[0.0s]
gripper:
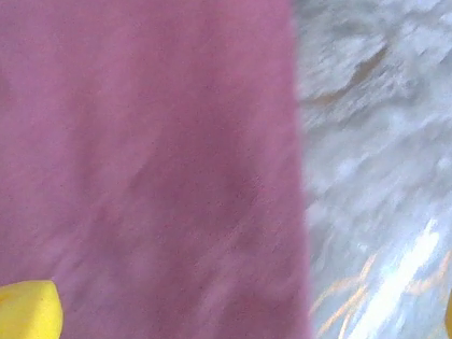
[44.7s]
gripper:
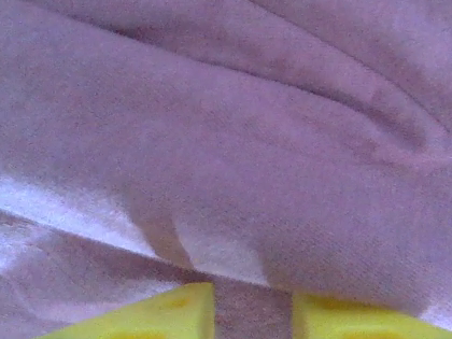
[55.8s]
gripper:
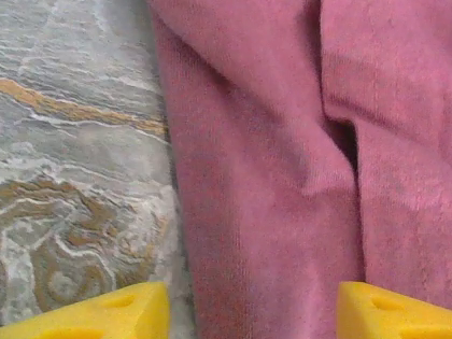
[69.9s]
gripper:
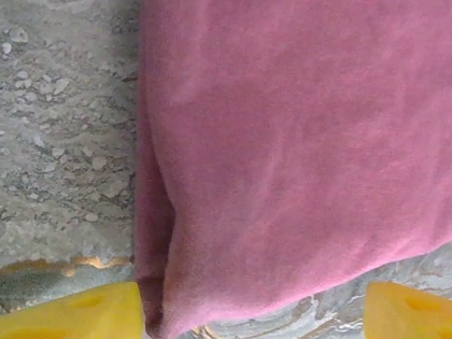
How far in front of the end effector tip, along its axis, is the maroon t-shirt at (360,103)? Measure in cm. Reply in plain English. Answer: 5.1 cm in the pointing direction.
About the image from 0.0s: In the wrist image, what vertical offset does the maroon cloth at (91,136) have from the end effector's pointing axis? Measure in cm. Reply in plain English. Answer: Shift 1.6 cm up to line up.
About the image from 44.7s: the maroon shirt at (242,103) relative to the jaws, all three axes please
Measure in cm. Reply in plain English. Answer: Travel 0.2 cm to the left, 4.4 cm up and 0.9 cm forward.
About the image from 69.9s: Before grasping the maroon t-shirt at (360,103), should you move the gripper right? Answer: Yes.
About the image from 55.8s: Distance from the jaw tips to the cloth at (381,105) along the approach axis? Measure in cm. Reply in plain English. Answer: 4.9 cm more.
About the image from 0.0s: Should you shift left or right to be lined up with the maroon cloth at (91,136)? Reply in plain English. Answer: Left!
